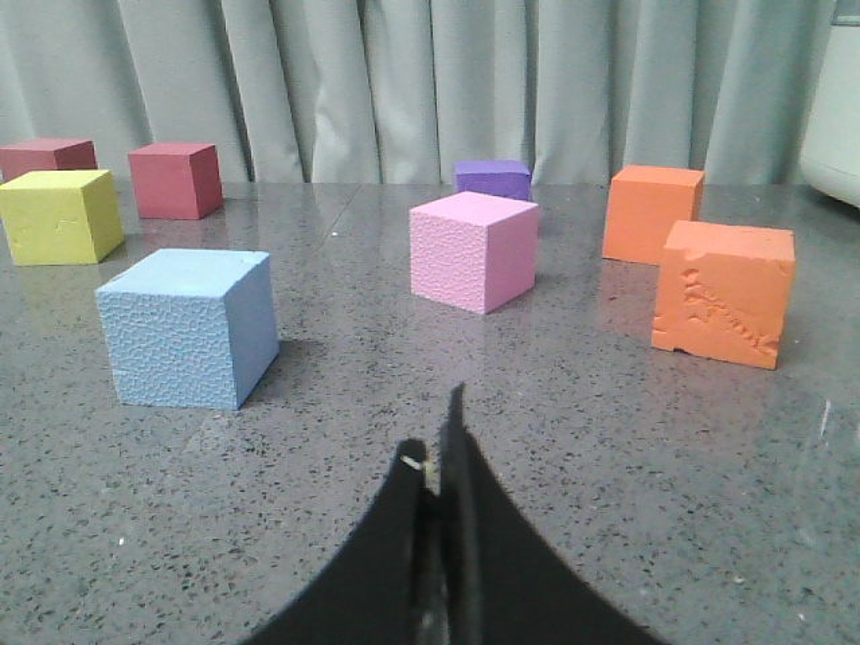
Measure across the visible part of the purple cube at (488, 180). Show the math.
Actual size: about 6.0 cm
Edge pixels: (456, 180), (530, 180)
Size in the image = 530 - 456 = 74 px
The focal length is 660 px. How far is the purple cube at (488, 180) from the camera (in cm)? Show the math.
Distance = focal length * actual size / size in the image = 660 * 6.0 / 74 = 53.5 cm
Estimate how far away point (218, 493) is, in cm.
26.1
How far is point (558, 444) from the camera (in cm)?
28.9
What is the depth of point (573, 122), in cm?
72.5
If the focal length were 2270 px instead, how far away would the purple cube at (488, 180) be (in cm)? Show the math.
Distance = focal length * actual size / size in the image = 2270 * 6.0 / 74 = 184.1 cm
